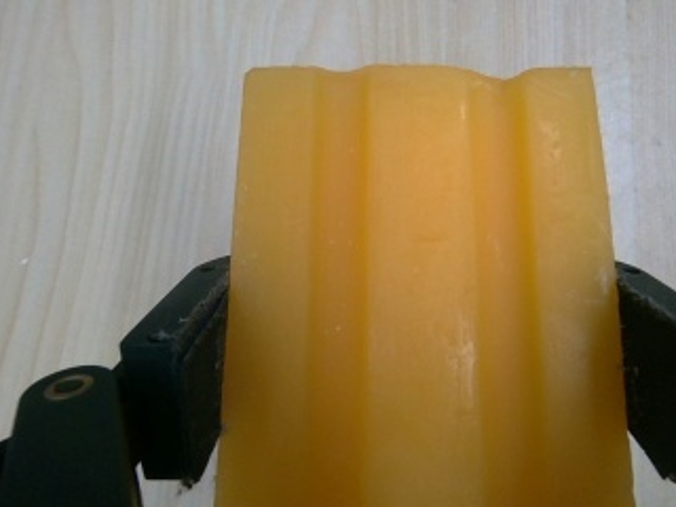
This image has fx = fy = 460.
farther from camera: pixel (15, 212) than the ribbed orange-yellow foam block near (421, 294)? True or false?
true
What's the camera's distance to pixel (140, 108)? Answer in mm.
218 mm
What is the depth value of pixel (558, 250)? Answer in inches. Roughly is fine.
3 in
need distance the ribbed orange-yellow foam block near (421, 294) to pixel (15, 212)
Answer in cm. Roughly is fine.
21 cm
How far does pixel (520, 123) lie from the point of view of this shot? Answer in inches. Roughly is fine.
3 in
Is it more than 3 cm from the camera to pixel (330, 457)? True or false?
true
